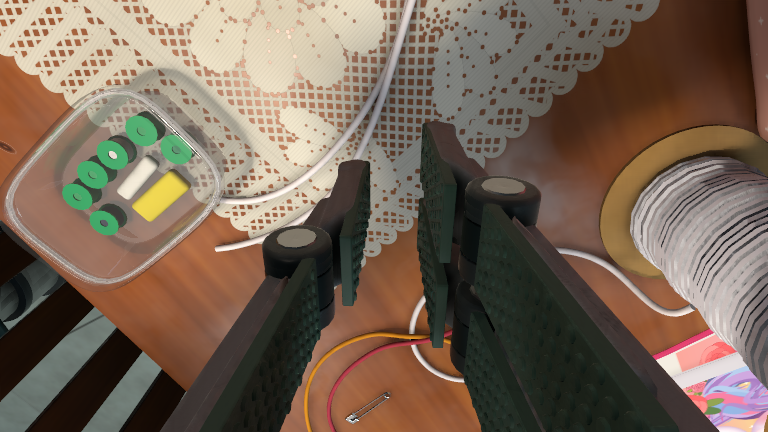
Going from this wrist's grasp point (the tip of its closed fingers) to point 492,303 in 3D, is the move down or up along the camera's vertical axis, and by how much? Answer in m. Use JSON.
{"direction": "down", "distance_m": 0.024}

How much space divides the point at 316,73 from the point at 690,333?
367 millimetres

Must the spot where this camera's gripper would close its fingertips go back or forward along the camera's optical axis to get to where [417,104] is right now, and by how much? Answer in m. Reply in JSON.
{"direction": "forward", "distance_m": 0.111}

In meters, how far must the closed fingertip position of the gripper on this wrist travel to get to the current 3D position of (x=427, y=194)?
0.019

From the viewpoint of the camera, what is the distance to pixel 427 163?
0.528 feet

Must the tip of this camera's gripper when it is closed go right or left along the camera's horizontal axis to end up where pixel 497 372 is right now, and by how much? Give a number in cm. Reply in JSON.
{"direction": "right", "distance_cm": 2.3}

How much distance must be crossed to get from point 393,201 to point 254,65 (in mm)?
129

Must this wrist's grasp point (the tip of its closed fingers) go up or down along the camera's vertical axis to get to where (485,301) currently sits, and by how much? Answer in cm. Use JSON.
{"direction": "down", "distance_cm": 2.4}

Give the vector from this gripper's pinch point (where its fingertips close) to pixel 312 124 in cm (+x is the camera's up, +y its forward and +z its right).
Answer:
(5.9, 11.8, -5.2)

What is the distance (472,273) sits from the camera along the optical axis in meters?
0.122

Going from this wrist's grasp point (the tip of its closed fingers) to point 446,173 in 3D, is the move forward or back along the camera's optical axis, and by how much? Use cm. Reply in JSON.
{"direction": "back", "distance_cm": 4.6}

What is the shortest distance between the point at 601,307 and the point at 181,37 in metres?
0.281

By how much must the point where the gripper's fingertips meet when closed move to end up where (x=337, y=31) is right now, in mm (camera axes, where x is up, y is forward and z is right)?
(110, 91, -33)

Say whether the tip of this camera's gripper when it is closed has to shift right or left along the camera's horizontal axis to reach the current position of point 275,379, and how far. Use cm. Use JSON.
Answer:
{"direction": "left", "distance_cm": 2.7}

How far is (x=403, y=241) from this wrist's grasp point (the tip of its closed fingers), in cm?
16.2

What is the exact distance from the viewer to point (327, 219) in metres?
0.140

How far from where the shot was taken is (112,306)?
14.62 inches

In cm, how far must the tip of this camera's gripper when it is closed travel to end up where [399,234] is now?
15.8

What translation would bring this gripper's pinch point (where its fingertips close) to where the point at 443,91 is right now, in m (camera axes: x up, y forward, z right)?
(0.078, 0.107, 0.034)

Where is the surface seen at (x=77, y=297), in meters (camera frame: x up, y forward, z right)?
(-0.082, 0.444, -0.309)
